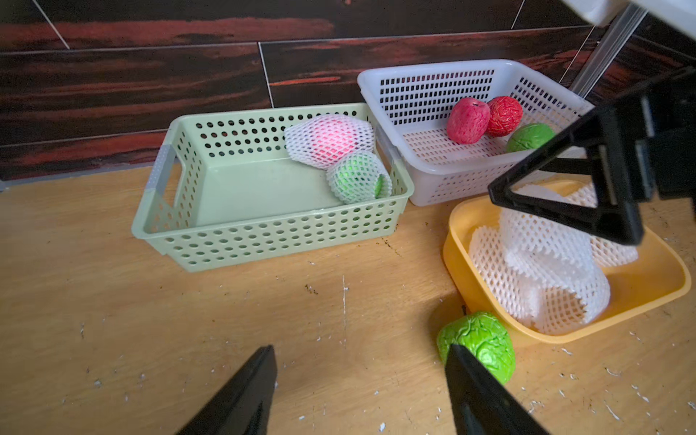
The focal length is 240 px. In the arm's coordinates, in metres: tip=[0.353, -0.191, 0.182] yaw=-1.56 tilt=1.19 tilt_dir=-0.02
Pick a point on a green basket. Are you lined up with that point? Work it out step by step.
Green basket: pixel (271, 241)
Going straight down, the gripper lands at: (342, 410)
Gap right in the picture: about -0.089 m
Gap up in the picture: about 0.144 m
Picture right, in the arm's axes = (cos(yaw), sin(yaw)) = (cos(-1.56), sin(-1.56)) = (0.011, -1.000)
Picture up, in the arm's axes = (-sin(yaw), cos(yaw)) = (1.000, 0.011)
Move = gap right * picture right + gap up * picture up = -0.089 * (0.011, -1.000) + 0.144 * (1.000, 0.011) = (0.143, 0.091) m
Goal = tip + move = (0.353, -0.191) + (0.143, 0.091) = (0.496, -0.100) m
Length of the move = sqrt(0.143^2 + 0.091^2) = 0.169 m
Lined up (within 0.02 m)? 0.169 >= 0.02, so no
